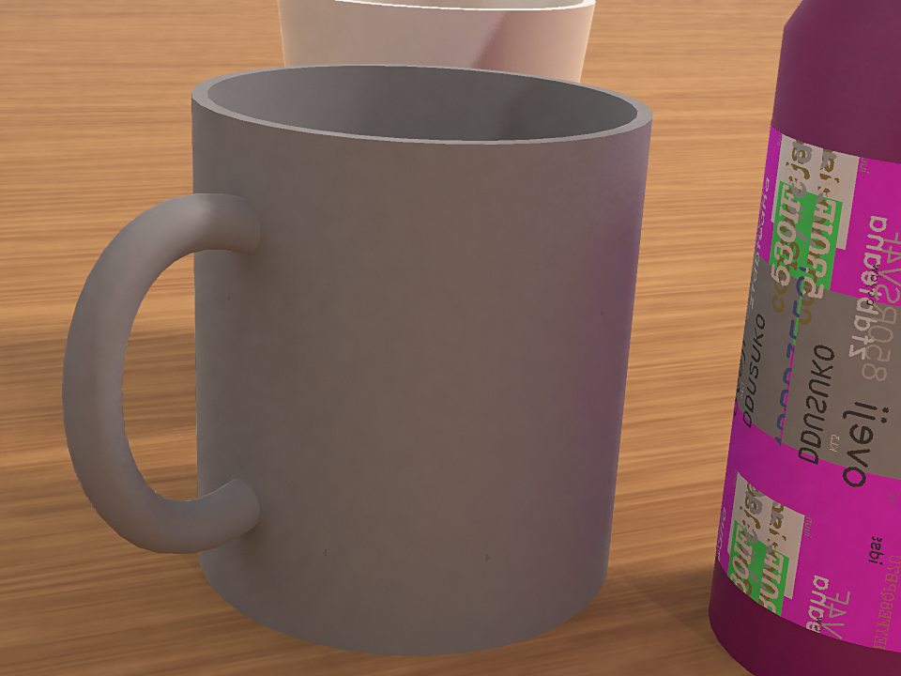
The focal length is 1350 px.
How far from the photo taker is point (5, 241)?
50.8cm

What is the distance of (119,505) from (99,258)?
0.142ft

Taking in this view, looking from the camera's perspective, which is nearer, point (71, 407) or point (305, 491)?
point (71, 407)

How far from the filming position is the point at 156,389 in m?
0.378

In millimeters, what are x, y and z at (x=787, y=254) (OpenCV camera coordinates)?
(59, -14, 235)

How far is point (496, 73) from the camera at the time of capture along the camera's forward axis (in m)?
0.304

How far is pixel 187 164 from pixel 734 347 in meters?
0.316

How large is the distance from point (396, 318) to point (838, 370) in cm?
7.6

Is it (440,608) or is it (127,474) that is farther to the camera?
(440,608)

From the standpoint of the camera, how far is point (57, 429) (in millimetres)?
348

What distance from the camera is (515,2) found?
0.394 meters

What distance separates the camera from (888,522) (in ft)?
0.762

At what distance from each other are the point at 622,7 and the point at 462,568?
133.4 centimetres

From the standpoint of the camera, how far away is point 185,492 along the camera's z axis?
0.318 m

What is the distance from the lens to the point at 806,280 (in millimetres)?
231

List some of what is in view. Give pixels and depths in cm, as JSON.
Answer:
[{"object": "mug", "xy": [385, 350], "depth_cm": 23.7}]

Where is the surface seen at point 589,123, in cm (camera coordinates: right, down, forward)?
(3.0, -4.6, 29.1)
